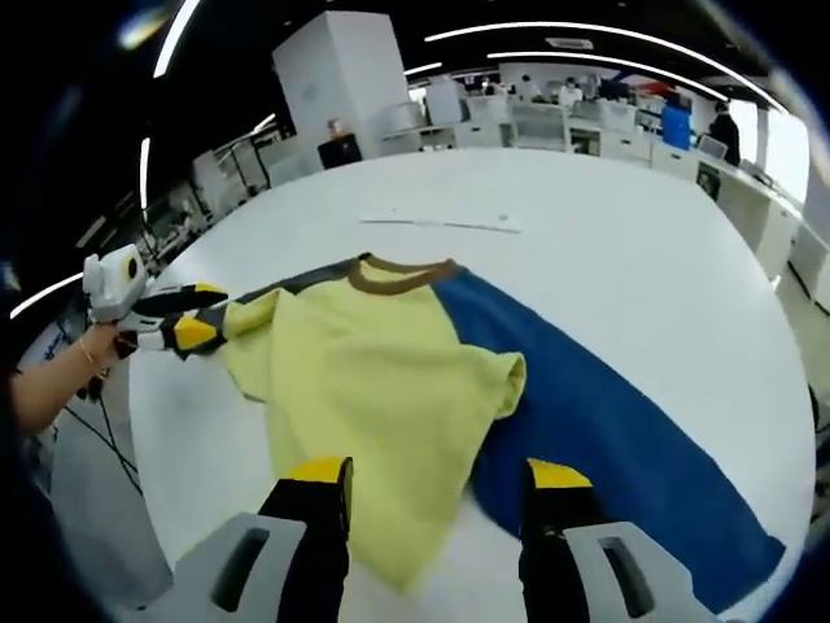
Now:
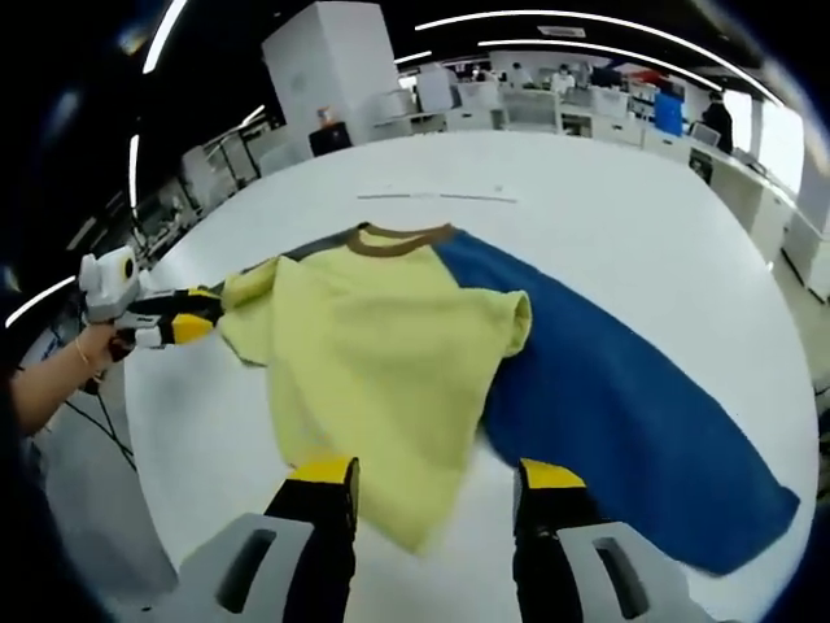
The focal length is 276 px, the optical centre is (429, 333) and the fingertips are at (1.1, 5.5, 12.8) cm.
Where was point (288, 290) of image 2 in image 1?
[287, 325]
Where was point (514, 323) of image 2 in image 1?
[507, 385]
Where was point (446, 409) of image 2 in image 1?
[436, 470]
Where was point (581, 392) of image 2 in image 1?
[571, 453]
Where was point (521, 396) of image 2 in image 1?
[511, 457]
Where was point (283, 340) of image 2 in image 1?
[281, 378]
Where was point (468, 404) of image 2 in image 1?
[457, 468]
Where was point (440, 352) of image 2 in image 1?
[432, 411]
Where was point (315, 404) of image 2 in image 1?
[311, 449]
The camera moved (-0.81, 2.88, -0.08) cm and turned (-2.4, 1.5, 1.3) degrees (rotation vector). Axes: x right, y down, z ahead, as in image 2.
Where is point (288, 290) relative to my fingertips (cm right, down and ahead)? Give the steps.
Match in image 1: (287, 325)
Lens distortion: too large to triangulate
Depth by eye ≈ 24.3 cm
Right of the camera ≈ -13.8 cm
Down from the camera ≈ -4.2 cm
From the fingertips = (right, down, depth) - fingertips = (-13.8, -4.2, 24.3) - (1.1, 5.5, 12.8) = (-14.9, -9.7, 11.5) cm
Between the fingers? no
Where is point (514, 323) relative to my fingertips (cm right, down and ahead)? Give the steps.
Match in image 1: (507, 385)
Lens distortion: small
Corrected for the turn = (507, 385) rotated by (2.4, -1.5, -1.3) degrees = (500, 371)
Shift in y = 371 - 323 = 48 px
Pixels from centre = 371 - 333 = 38 px
Depth = (focal length * move down - pixels from centre * move ahead) / shift = (276 * 2.88 - 38 * (-0.08)) / 48 = (794.88 - (-3.04)) / 48 = 797.92 / 48 = 16.6 cm
Right of the camera ≈ 5.3 cm
Down from the camera ≈ -0.6 cm
From the fingertips = (right, down, depth) - fingertips = (5.3, -0.6, 16.6) - (1.1, 5.5, 12.8) = (4.2, -6.1, 3.8) cm
Between the fingers? no
